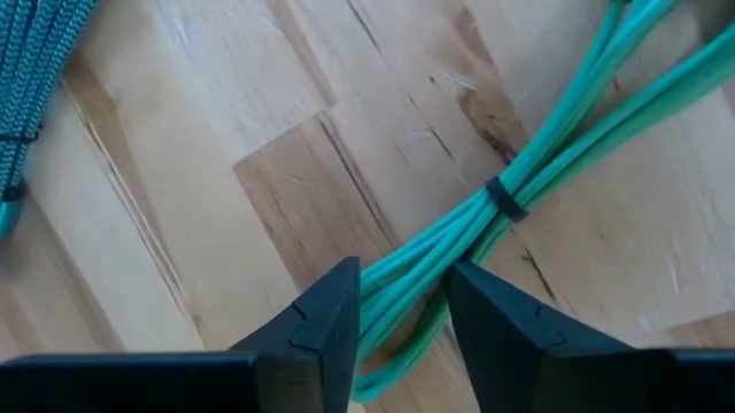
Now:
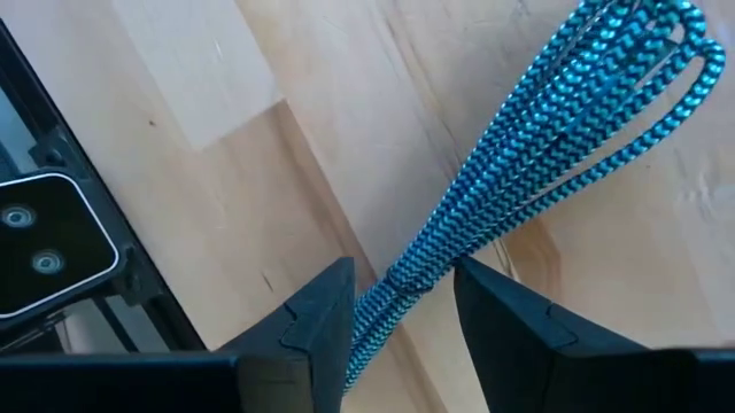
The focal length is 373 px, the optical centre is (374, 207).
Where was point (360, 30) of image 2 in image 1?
out of view
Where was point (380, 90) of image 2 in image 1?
out of view
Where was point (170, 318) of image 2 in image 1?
out of view
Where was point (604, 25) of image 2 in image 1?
out of view
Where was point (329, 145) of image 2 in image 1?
out of view
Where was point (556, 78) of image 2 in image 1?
out of view
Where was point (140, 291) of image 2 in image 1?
out of view
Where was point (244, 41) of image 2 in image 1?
out of view
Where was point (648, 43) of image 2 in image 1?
out of view
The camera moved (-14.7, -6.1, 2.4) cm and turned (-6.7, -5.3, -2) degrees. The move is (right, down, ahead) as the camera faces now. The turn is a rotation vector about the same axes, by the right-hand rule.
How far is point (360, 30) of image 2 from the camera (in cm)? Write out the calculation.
Match in image 1: out of view, so can't triangulate
Estimated depth ≈ 11.1 cm
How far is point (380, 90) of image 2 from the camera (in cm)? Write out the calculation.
Match in image 1: out of view, so can't triangulate
Estimated depth ≈ 11.4 cm
